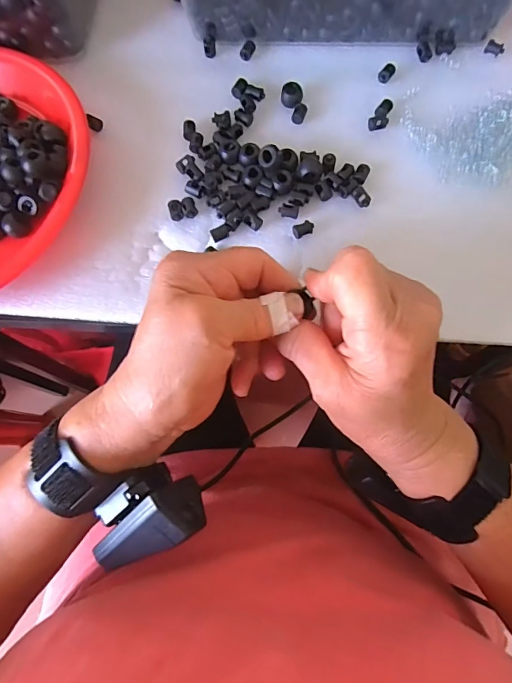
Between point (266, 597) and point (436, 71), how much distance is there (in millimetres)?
399

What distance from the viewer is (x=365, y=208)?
309mm

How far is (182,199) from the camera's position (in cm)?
30.8

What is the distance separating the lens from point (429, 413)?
232mm

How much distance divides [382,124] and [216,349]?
0.240 meters

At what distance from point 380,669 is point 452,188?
30.1 cm

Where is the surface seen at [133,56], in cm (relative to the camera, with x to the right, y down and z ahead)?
(-10.4, -24.4, 36.1)

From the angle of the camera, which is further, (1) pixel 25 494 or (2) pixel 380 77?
(2) pixel 380 77

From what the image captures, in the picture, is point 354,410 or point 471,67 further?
point 471,67

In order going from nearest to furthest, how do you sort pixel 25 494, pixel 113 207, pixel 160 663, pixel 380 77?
pixel 160 663 < pixel 25 494 < pixel 113 207 < pixel 380 77

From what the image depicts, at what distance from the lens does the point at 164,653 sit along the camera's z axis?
7.57 inches

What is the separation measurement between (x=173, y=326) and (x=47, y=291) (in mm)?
145

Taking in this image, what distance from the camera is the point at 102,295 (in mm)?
295

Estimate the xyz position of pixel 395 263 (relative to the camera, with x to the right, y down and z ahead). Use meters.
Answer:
(0.102, -0.057, 0.309)

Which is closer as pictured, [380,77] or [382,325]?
[382,325]

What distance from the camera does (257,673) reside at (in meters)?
0.187

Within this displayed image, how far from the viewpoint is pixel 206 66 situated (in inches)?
13.91

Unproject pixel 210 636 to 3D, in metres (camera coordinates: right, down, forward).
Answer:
(-0.022, 0.141, 0.202)

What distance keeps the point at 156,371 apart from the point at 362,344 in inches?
3.85

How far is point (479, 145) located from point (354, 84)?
10.9 centimetres

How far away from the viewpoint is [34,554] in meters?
0.233

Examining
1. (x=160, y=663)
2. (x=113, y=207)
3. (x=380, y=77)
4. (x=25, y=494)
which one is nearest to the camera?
(x=160, y=663)

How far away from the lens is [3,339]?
31.33 inches
